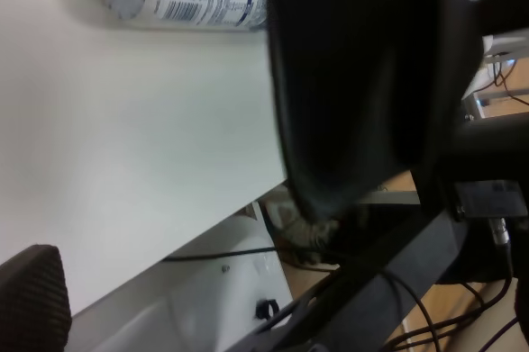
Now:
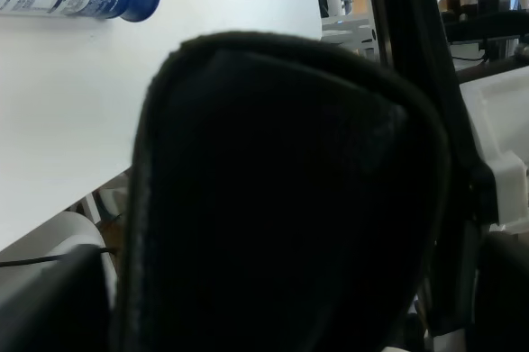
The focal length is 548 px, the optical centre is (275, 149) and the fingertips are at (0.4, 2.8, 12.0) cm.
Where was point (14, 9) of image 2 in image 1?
[209, 23]
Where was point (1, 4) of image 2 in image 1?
[198, 18]
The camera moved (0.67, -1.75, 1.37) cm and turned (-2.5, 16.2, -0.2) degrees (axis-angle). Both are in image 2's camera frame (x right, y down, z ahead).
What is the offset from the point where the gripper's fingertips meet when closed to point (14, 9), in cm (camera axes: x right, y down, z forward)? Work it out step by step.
Match in image 1: (209, 23)
Lens distortion: small, but the point shifts too little to triangulate reliably
Depth ≈ 31.4 cm
Right of the camera ≈ -14.7 cm
Down from the camera ≈ -7.9 cm
Offset = (right, down, depth) - fingertips = (-14.7, -7.9, 31.4) - (0.4, 2.8, 12.0) = (-15.1, -10.7, 19.4) cm
If I closed now, would that point be between the fingertips? no
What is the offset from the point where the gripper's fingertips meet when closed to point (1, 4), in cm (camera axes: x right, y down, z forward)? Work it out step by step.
Match in image 1: (198, 18)
Lens distortion: small, but the point shifts too little to triangulate reliably
Depth ≈ 30.1 cm
Right of the camera ≈ -14.9 cm
Down from the camera ≈ -7.9 cm
Offset = (right, down, depth) - fingertips = (-14.9, -7.9, 30.1) - (0.4, 2.8, 12.0) = (-15.3, -10.7, 18.1) cm
If I closed now, would that point be between the fingertips? no
